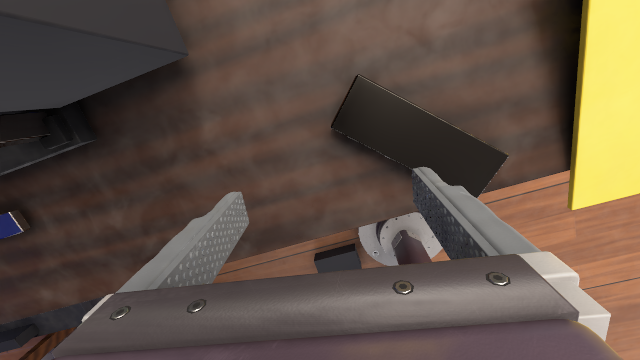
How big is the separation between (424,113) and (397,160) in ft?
0.178

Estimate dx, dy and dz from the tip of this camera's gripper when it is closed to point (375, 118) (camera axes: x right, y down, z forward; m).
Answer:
(0.052, -0.074, 0.102)

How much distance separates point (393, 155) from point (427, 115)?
0.052 m

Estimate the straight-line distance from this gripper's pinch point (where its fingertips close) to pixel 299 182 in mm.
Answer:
158

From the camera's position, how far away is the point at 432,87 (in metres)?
0.299

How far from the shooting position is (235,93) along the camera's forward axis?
31.2 cm

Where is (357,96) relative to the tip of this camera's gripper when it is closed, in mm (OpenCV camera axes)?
(33, -95, 97)

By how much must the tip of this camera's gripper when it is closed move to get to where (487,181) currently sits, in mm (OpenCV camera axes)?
(176, -10, 116)

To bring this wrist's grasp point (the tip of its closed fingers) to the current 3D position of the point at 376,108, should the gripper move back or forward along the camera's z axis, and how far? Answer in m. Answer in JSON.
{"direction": "forward", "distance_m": 0.099}

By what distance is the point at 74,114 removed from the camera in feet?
1.039

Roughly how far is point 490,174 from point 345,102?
17.2 centimetres

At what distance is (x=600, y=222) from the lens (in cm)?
110.9

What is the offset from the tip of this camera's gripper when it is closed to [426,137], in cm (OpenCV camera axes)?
(10.6, -5.5, 10.5)

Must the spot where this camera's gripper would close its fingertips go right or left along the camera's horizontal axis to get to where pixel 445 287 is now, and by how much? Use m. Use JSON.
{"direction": "right", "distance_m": 0.024}

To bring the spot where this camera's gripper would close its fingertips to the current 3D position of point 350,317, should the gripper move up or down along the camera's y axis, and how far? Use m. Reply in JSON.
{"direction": "down", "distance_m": 0.018}

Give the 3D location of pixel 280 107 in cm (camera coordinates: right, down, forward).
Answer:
(-4.4, -8.1, 31.4)

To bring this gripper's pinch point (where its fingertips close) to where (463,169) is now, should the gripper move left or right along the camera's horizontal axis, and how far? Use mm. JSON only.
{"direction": "right", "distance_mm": 148}

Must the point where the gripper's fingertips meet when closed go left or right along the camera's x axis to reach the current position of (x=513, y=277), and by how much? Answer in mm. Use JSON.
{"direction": "right", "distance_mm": 38}

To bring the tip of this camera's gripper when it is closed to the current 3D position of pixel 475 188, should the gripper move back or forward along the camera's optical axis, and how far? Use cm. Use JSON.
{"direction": "forward", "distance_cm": 11.9}

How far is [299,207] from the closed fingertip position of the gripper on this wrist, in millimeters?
170
